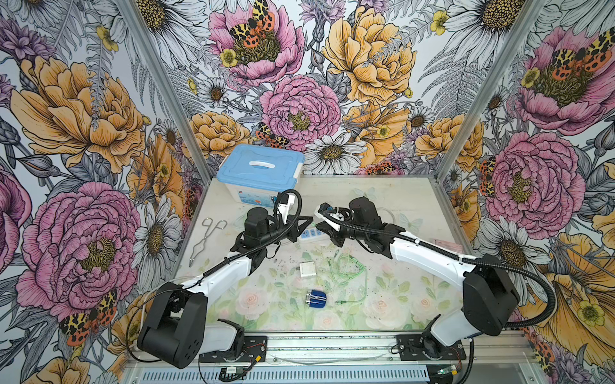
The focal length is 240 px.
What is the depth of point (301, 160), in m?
1.06
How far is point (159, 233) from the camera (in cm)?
88.5
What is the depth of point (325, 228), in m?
0.75
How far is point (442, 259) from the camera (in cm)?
50.7
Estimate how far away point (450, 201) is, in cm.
120.0
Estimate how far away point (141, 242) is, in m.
0.80
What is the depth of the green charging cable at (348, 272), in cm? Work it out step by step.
Real size ~ 13.0 cm
Endpoints: (331, 274), (365, 269)
Size in the image = sqrt((365 - 331)**2 + (274 - 269)**2) = 34 px
Depth = focal length * real size / size in the image = 240 * 13.0 / 34 = 91.8 cm
